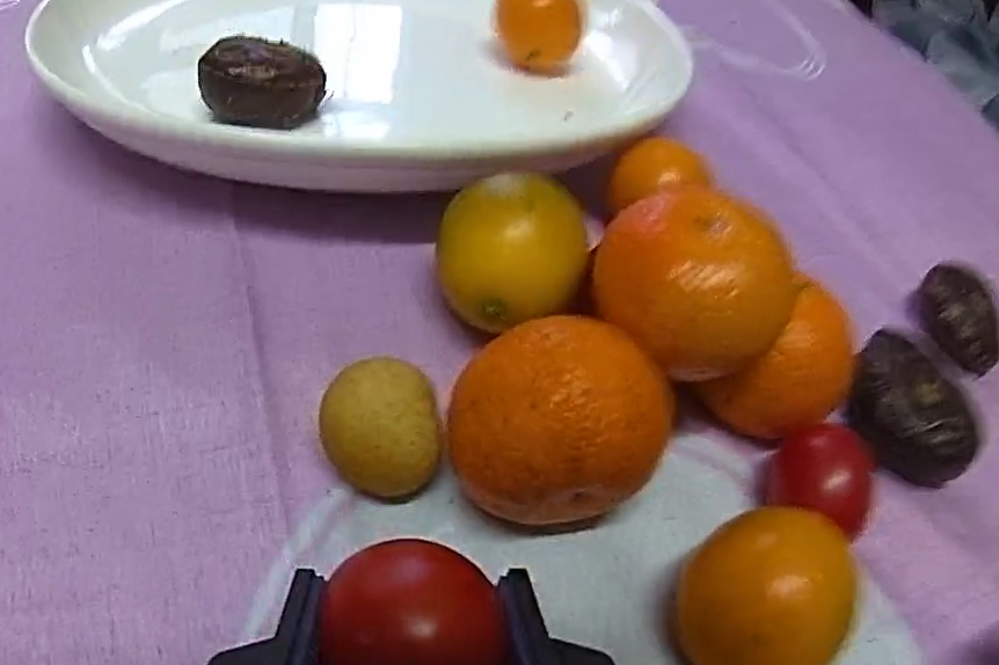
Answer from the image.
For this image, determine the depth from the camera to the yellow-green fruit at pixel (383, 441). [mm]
138

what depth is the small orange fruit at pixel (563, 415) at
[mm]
122

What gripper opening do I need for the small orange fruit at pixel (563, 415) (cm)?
4.3

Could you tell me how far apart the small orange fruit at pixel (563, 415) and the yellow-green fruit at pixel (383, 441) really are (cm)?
3.6

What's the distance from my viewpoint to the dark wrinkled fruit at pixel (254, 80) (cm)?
19.9

